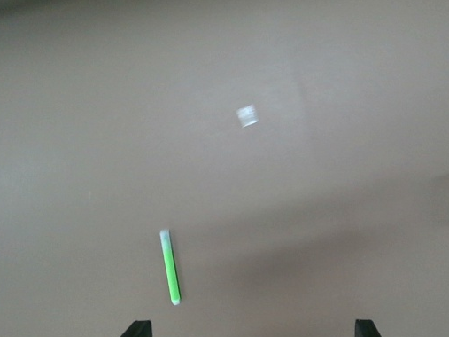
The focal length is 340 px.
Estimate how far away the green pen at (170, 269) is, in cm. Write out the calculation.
True span: about 13.7 cm
Edge pixels: (163, 229), (177, 304)
Span in the image = sqrt((177 - 163)^2 + (304 - 229)^2) = 76 px
Depth = focal length * true span / span in the image = 340 * 13.7 / 76 = 61.3 cm
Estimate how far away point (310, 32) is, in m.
0.538
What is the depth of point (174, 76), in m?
0.553
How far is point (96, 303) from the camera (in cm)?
61.9
